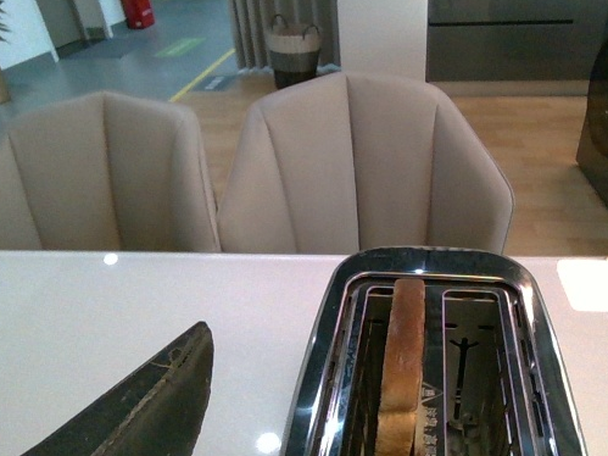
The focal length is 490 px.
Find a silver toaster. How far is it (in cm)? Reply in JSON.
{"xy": [542, 423], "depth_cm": 25.4}
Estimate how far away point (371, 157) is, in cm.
86.6
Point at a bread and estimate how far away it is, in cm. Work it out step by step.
Location: (402, 374)
Opposite edges: (381, 379), (422, 383)
Apparent size = sqrt((422 - 381)^2 + (383 - 379)^2) = 41 px
Real size ≈ 2.0 cm
Depth = focal length * real size / apparent size = 490 * 2.0 / 41 = 23.9 cm
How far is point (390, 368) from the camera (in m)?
0.248
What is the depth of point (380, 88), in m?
0.851
